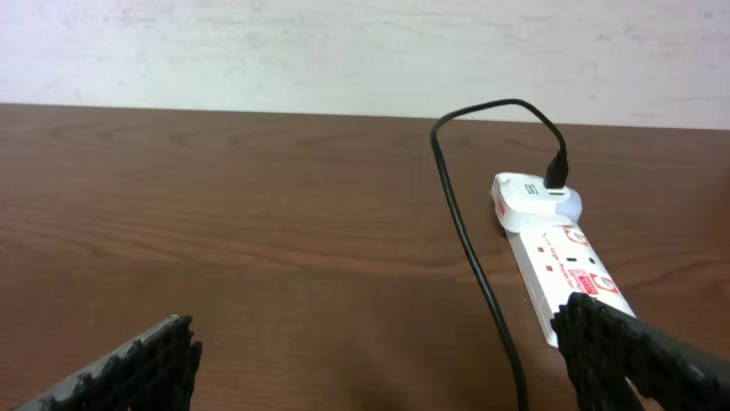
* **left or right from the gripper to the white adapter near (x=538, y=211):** right
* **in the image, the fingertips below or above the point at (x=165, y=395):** above
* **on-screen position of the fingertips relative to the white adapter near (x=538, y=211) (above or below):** below
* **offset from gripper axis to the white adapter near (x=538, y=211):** 6.0 inches to the right, then 2.7 inches down
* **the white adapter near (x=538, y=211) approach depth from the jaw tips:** 8.6 inches
